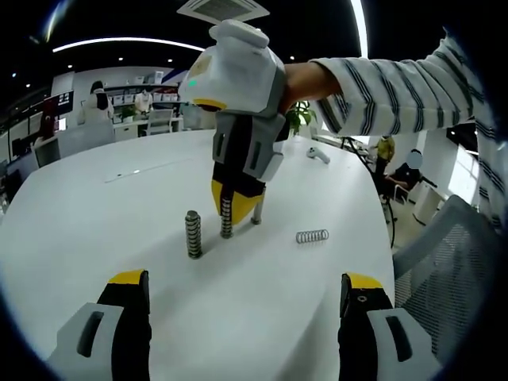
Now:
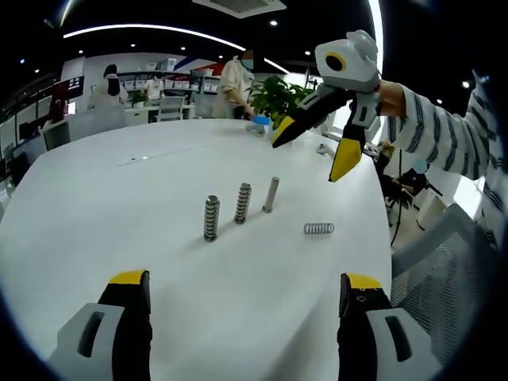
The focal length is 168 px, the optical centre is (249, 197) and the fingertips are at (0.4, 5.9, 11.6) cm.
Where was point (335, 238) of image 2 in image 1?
[330, 243]
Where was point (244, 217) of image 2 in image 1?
[231, 232]
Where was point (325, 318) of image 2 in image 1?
[328, 321]
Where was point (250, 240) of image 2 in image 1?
[238, 255]
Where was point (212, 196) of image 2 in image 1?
[191, 211]
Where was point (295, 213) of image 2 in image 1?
[286, 222]
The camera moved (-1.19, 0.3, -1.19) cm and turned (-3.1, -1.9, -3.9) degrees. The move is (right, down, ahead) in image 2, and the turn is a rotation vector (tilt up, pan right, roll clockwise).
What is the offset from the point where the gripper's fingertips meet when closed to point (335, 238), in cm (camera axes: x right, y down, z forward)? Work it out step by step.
Same point in image 1: (330, 243)
Lens distortion: too large to triangulate
Estimated depth: about 23.7 cm
Right of the camera: about 13.7 cm
Down from the camera: about 6.5 cm
From the fingertips = (right, down, depth) - fingertips = (13.7, 6.5, 23.7) - (0.4, 5.9, 11.6) = (13.3, 0.6, 12.1) cm
Would closing now pinch that exact spot? no
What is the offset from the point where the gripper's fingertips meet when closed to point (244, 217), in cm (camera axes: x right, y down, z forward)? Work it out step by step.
Same point in image 1: (231, 232)
Lens distortion: small
Without the rotation = (231, 232) rotated by (3.1, 1.9, 3.9) degrees = (235, 221)
Shift in x = 235 - 244 = -9 px, too small to triangulate
Estimated depth: about 23.0 cm
Right of the camera = (x - centre x) * depth / focal length = (244 - 249) * 23.0 / 168 = -0.7 cm
Down from the camera = (y - centre y) * depth / focal length = (217 - 197) * 23.0 / 168 = 2.7 cm
From the fingertips = (right, down, depth) - fingertips = (-0.7, 2.7, 23.0) - (0.4, 5.9, 11.6) = (-1.1, -3.2, 11.4) cm
Would closing now pinch that exact spot? no
